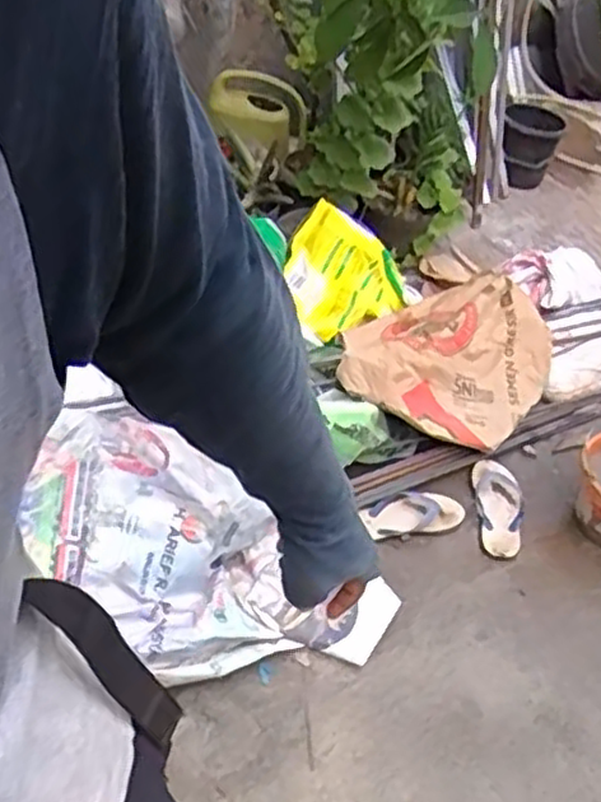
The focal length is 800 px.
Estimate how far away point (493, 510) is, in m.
1.668
